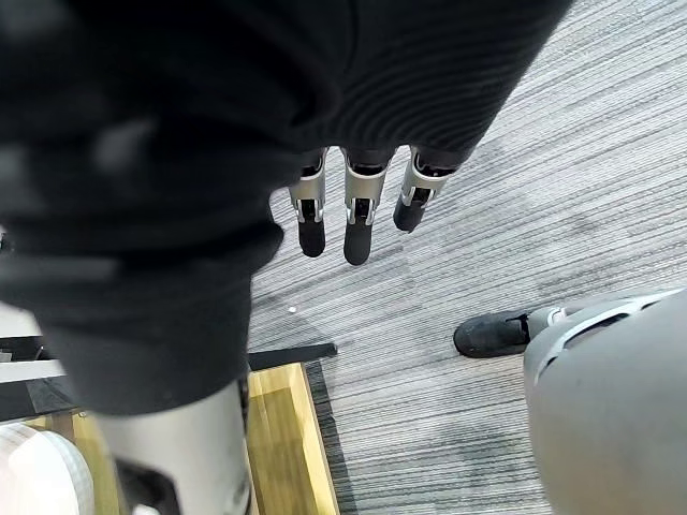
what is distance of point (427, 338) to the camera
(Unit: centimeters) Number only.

54.9

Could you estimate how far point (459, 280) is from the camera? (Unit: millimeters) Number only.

536

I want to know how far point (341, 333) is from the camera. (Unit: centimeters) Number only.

61.5

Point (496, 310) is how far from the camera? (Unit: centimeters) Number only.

51.0

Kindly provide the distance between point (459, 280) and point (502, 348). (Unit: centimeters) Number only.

12.1

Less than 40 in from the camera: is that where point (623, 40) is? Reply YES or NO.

YES

